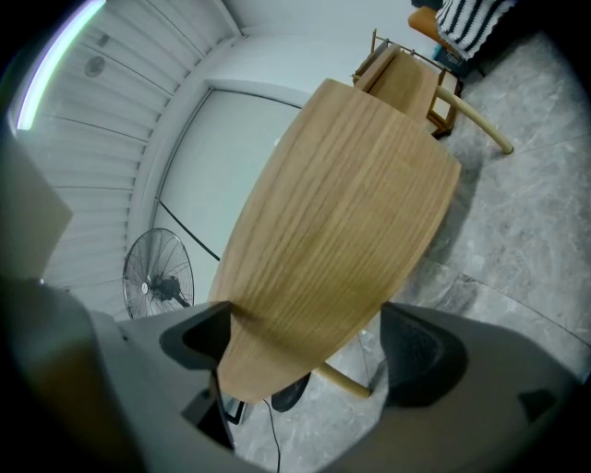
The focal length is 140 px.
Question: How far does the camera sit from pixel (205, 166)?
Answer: I'd estimate 130 cm.

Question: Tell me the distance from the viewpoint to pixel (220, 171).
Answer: I'd estimate 127 cm.

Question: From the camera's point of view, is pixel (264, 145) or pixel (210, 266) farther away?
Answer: The farther one is pixel (210, 266).

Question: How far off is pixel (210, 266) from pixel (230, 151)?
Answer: approx 128 cm

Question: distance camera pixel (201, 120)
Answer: 126 cm or so.

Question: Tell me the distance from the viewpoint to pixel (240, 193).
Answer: Around 126 cm.

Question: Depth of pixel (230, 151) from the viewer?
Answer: Its depth is about 123 cm.

